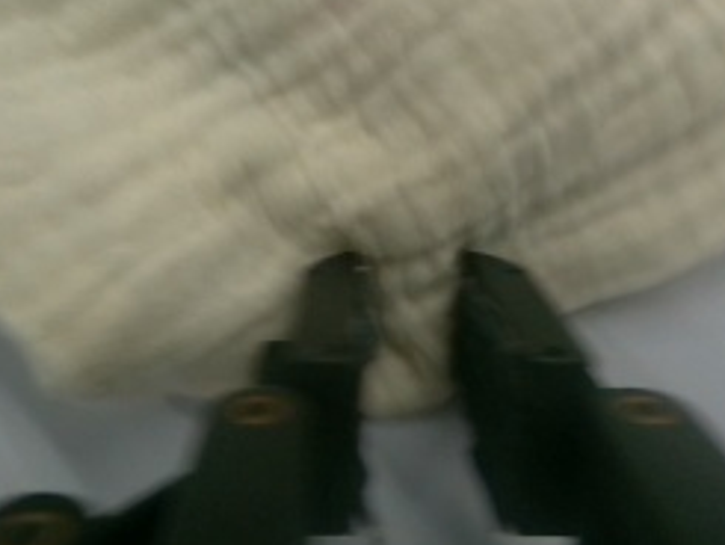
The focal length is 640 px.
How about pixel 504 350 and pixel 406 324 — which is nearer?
pixel 504 350

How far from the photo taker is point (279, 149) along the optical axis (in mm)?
119

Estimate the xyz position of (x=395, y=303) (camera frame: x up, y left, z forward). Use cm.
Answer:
(-0.6, -0.6, 12.1)

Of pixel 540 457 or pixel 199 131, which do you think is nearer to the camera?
pixel 540 457

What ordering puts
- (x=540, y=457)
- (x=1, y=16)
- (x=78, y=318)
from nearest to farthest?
(x=540, y=457) → (x=78, y=318) → (x=1, y=16)

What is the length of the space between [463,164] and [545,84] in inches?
0.81

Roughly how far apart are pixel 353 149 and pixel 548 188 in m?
0.038

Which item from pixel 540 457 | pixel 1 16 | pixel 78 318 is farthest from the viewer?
pixel 1 16

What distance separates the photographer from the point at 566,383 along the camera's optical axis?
7.8cm

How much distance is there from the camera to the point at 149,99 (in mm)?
122

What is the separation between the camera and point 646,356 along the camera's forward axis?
13.6 centimetres

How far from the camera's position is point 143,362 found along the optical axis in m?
0.105

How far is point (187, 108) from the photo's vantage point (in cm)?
12.2

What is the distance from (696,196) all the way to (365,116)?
68 millimetres

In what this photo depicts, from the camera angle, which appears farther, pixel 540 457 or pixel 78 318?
pixel 78 318

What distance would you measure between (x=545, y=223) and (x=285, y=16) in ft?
0.212

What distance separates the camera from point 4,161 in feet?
0.370

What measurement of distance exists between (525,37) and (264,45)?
49 mm

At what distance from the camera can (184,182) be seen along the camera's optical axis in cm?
11.6

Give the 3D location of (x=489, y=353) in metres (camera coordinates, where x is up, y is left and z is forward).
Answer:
(-0.011, -0.017, 0.088)

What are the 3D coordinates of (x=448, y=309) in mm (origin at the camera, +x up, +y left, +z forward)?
(-7, -16, 120)

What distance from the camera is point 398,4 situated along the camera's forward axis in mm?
120

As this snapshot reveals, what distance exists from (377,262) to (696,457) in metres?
0.068
